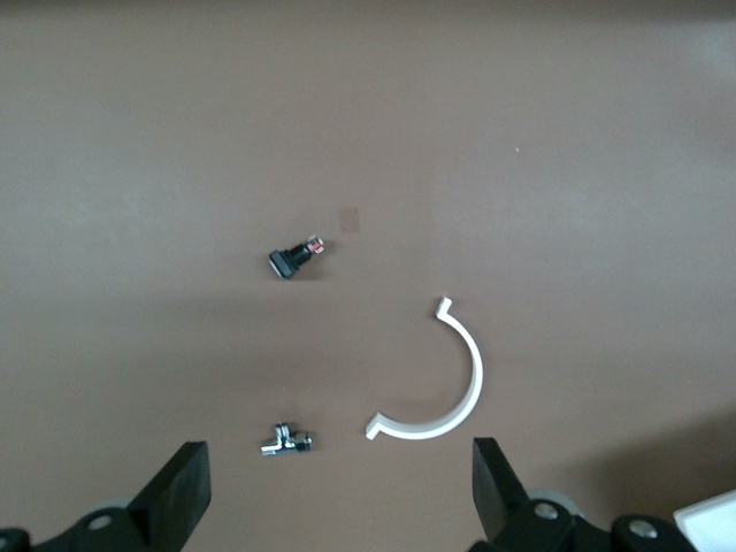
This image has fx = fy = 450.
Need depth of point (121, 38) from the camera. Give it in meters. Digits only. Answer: 0.531
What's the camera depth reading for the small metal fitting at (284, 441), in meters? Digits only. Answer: 0.546
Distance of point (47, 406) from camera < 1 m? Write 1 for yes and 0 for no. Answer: 1
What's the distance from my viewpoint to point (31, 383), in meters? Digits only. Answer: 0.567
